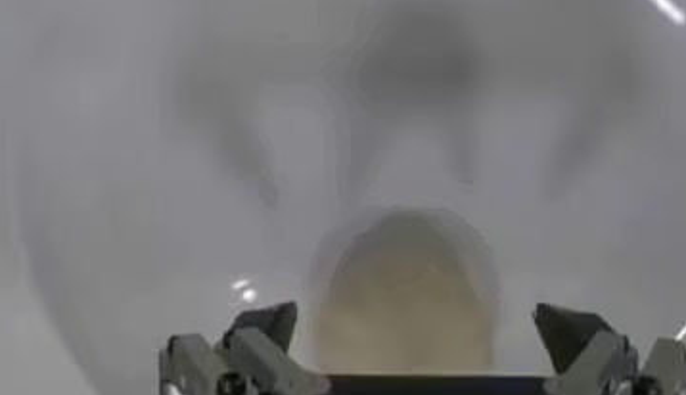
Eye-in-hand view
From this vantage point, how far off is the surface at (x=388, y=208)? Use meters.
0.285 m
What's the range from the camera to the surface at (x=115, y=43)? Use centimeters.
26.9 cm
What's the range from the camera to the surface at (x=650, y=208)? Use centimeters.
28.5 cm
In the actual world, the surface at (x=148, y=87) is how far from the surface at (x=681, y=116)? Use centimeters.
24.1 cm
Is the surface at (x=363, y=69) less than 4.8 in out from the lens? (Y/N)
N
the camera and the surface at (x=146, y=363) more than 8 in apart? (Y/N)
Y
